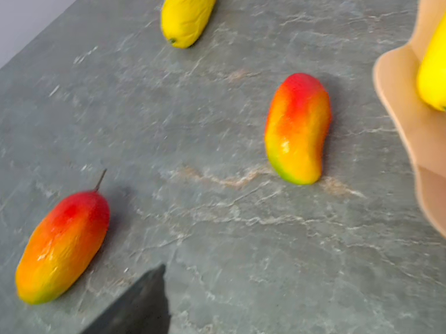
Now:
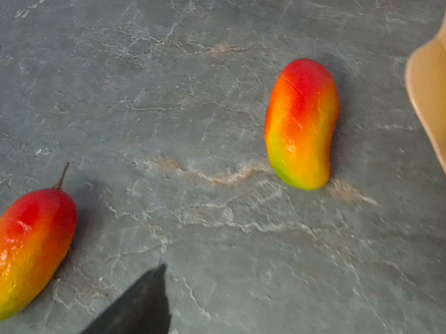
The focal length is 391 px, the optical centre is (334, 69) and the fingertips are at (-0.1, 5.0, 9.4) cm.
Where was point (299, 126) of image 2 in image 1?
[292, 125]
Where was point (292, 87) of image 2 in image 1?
[288, 94]
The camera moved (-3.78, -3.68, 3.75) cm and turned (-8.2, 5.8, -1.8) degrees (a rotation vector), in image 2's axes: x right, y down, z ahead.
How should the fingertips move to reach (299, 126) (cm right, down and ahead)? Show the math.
Same point in image 1: (292, 125)
Lens distortion: small
Without the rotation = (292, 125) rotated by (8.2, -5.8, 1.8) degrees = (251, 67)
Shift in y = 67 − 126 = -59 px
Pixels from centre = 67 − 69 = -2 px
Depth = (focal length × move down − pixels from centre × move ahead) ÷ shift = (391 × (-3.68) − (-2) × 3.75) ÷ (-59) = (-1438.88 − (-7.5)) ÷ (-59) = -1431.38 ÷ (-59) = 24.3 cm
Right of the camera ≈ -2.1 cm
Down from the camera ≈ 3.3 cm
Offset = (right, down, depth) − fingertips = (-2.1, 3.3, 24.3) − (-0.1, 5.0, 9.4) = (-2.0, -1.7, 14.9) cm
Is that point where the fingertips would close? no
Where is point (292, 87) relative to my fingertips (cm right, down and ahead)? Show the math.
Same point in image 1: (288, 94)
Lens distortion: small
Without the rotation = (288, 94) rotated by (8.2, -5.8, 1.8) degrees = (247, 36)
Shift in y = 36 − 87 = -51 px
Pixels from centre = 36 − 69 = -33 px
Depth = (focal length × move down − pixels from centre × move ahead) ÷ shift = (391 × (-3.68) − (-33) × 3.75) ÷ (-51) = (-1438.88 − (-123.75)) ÷ (-51) = -1315.13 ÷ (-51) = 25.8 cm
Right of the camera = (x − centre x) × depth ÷ focal length = (292 − 334) × 25.8 ÷ 391 = -2.8 cm
Down from the camera = (y − centre y) × depth ÷ focal length = (87 − 69) × 25.8 ÷ 391 = 1.2 cm
Offset = (right, down, depth) − fingertips = (-2.8, 1.2, 25.8) − (-0.1, 5.0, 9.4) = (-2.7, -3.8, 16.4) cm
Is that point where the fingertips would close? no
